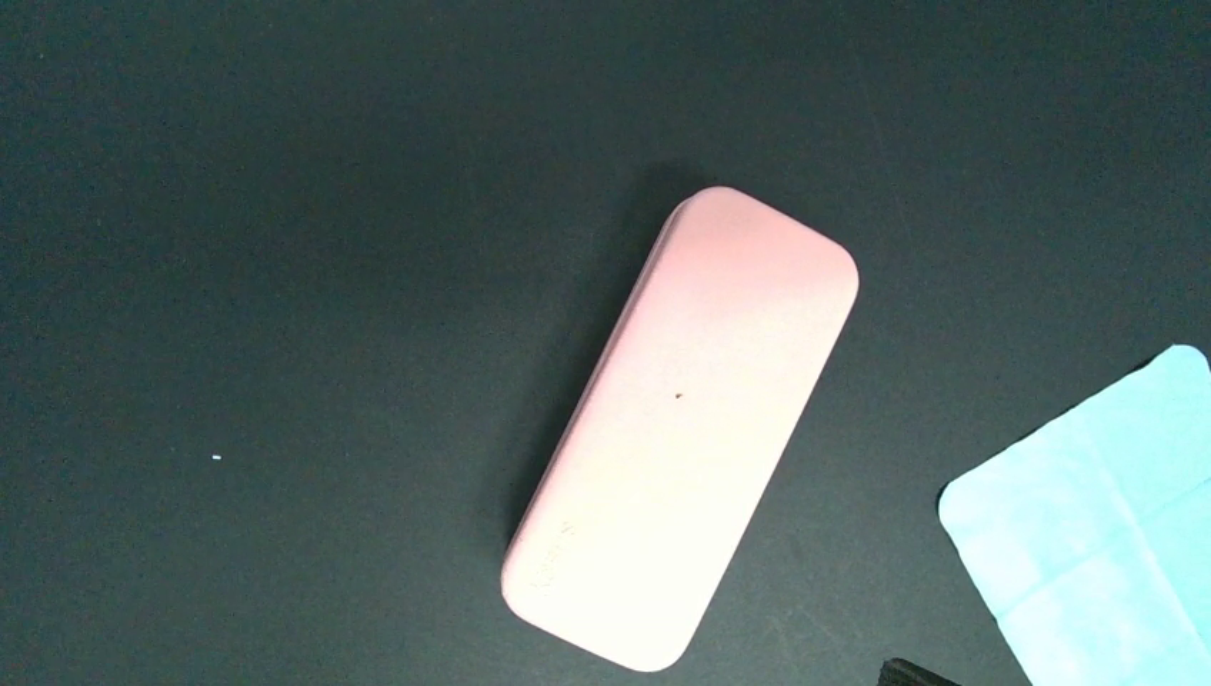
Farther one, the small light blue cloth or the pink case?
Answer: the small light blue cloth
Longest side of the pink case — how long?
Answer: 161 millimetres
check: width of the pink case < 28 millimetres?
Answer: no
